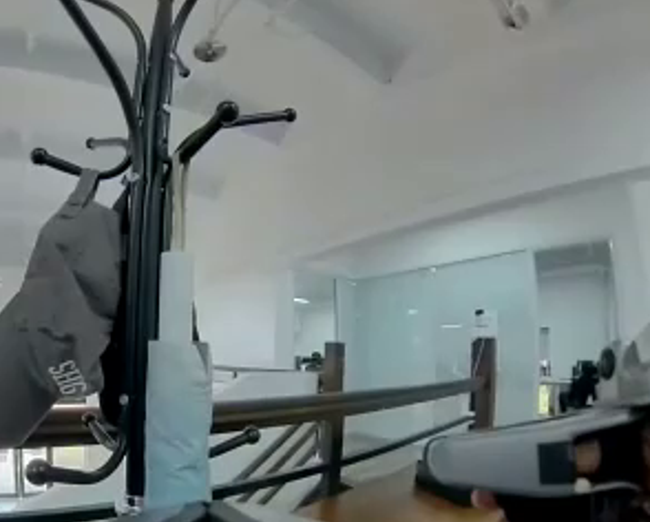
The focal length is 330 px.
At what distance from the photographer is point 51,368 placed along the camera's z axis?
231 mm

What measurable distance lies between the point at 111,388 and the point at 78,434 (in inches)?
10.84

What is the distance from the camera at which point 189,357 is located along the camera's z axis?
26.5 cm

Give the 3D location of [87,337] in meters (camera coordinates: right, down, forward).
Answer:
(-0.225, 0.067, 0.259)

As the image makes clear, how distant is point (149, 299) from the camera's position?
323 millimetres

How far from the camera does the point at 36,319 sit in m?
0.224

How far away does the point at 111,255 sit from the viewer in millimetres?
298

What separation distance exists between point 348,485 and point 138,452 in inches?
43.27

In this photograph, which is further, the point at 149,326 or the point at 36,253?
the point at 149,326

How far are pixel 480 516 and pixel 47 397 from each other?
1.198 metres

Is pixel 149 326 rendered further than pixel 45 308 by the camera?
Yes

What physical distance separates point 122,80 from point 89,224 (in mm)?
191

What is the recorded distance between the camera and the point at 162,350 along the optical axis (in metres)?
0.258

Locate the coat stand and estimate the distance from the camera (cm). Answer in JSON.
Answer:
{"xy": [142, 209], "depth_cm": 33.8}

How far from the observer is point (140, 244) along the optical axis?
1.076ft

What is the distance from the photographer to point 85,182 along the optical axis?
30.5 cm

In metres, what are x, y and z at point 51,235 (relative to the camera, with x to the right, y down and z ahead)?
(-0.245, -0.036, 0.244)
